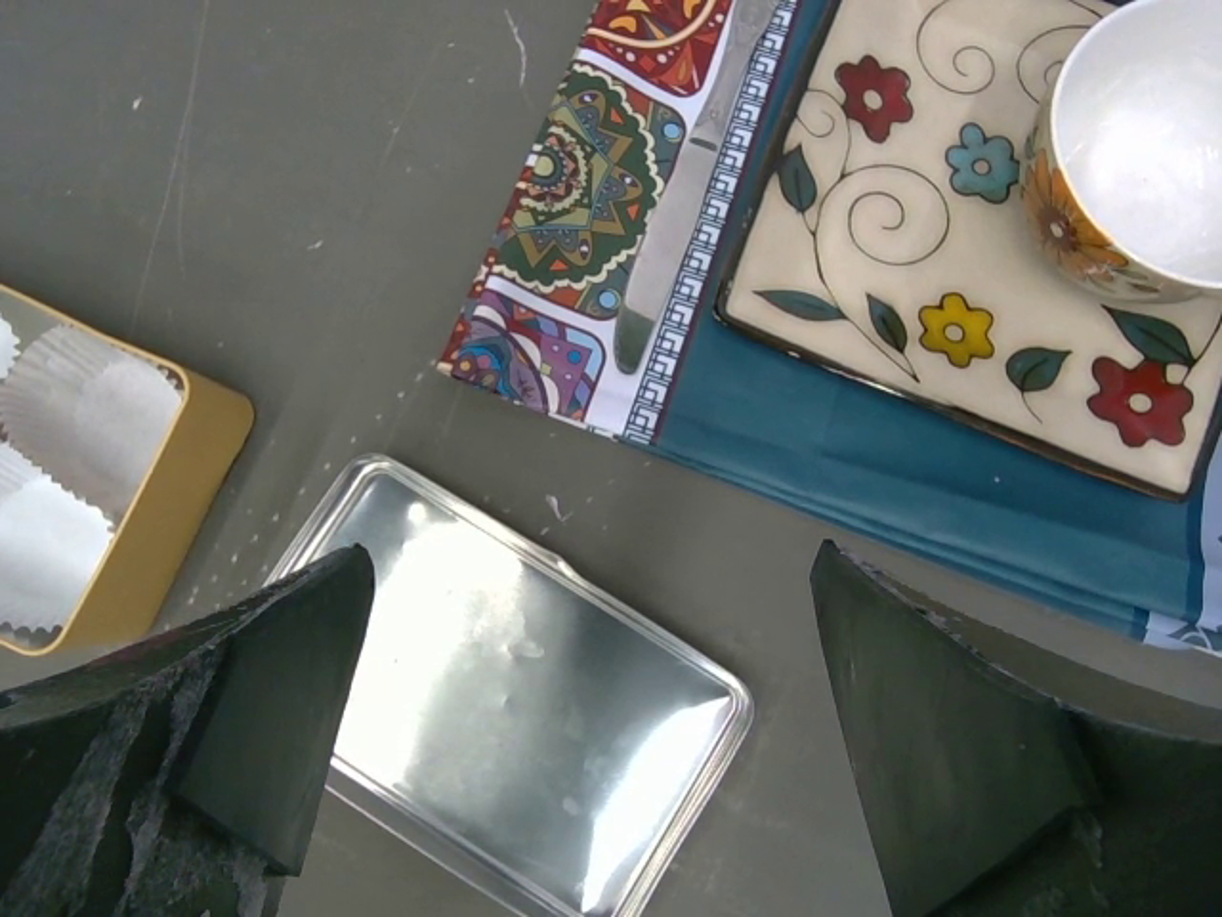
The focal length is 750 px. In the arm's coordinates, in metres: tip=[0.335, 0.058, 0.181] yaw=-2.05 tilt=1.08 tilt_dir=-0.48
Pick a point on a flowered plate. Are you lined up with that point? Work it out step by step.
Flowered plate: pixel (892, 268)
Where the gripper would land if it went straight down: (590, 595)
Gap right in the image ~ 0.128 m
Gap up in the image ~ 0.140 m
Image right, in the arm's axes = (cos(yaw), sin(yaw)) = (cos(-2.05), sin(-2.05)) = (-0.461, -0.887)
Image up, in the arm's axes = (-sin(yaw), cos(yaw)) = (0.887, -0.461)
Move = gap right * image right + gap up * image up = 0.128 * (-0.461, -0.887) + 0.140 * (0.887, -0.461) = (0.065, -0.178) m
Target = tip + move = (0.335, 0.058) + (0.065, -0.178) = (0.400, -0.120) m
Distance to move = sqrt(0.065**2 + (-0.178)**2) = 0.189 m
Lined up (within 0.02 m)? 0.189 >= 0.02, so no
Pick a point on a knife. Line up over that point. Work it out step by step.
Knife: pixel (669, 234)
Where the gripper would land if it went straight down: (590, 595)
Gap right in the image ~ 0.032 m
Gap up in the image ~ 0.158 m
Image right, in the arm's axes = (cos(yaw), sin(yaw)) = (cos(-2.05), sin(-2.05)) = (-0.461, -0.887)
Image up, in the arm's axes = (-sin(yaw), cos(yaw)) = (0.887, -0.461)
Move = gap right * image right + gap up * image up = 0.032 * (-0.461, -0.887) + 0.158 * (0.887, -0.461) = (0.125, -0.101) m
Target = tip + move = (0.335, 0.058) + (0.125, -0.101) = (0.460, -0.043) m
Distance to move = sqrt(0.125**2 + (-0.101)**2) = 0.161 m
Lined up to begin with (within 0.02 m)? 0.161 >= 0.02, so no
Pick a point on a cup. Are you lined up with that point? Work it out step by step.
Cup: pixel (1121, 157)
Where the gripper would land if it went straight down: (590, 595)
Gap right in the image ~ 0.225 m
Gap up in the image ~ 0.186 m
Image right, in the arm's axes = (cos(yaw), sin(yaw)) = (cos(-2.05), sin(-2.05)) = (-0.461, -0.887)
Image up, in the arm's axes = (-sin(yaw), cos(yaw)) = (0.887, -0.461)
Move = gap right * image right + gap up * image up = 0.225 * (-0.461, -0.887) + 0.186 * (0.887, -0.461) = (0.061, -0.285) m
Target = tip + move = (0.335, 0.058) + (0.061, -0.285) = (0.396, -0.227) m
Distance to move = sqrt(0.061**2 + (-0.285)**2) = 0.291 m
Lined up (within 0.02 m)? 0.291 >= 0.02, so no
